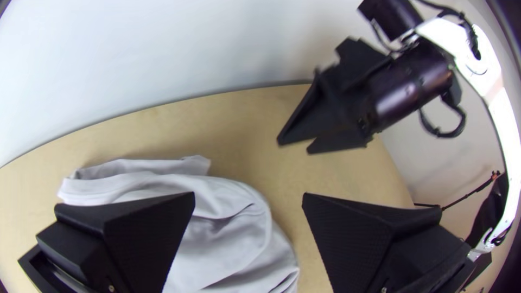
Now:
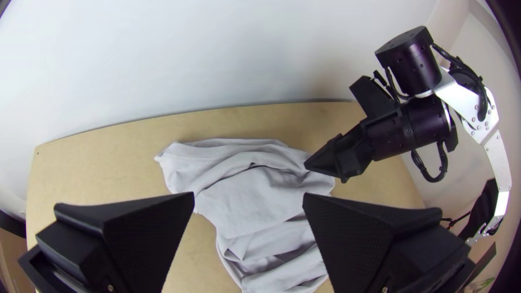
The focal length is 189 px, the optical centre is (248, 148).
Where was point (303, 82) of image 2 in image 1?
[253, 62]
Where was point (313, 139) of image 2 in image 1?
[265, 141]
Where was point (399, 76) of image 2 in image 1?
moved
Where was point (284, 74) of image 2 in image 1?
[221, 54]
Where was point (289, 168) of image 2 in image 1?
[209, 206]
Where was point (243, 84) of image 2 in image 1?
[163, 76]
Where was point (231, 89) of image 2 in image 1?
[147, 84]
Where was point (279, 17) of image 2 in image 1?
out of view
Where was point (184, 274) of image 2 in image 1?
out of view
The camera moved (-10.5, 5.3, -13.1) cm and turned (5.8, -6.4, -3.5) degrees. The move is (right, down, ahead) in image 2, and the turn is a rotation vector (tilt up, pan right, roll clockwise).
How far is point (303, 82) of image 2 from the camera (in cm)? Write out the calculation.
Same point in image 1: (253, 62)
Lens distortion: too large to triangulate
Depth ≈ 54.4 cm
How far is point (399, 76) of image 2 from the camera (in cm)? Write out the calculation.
Same point in image 1: it moved, so can't triangulate
Depth ≈ 14.2 cm
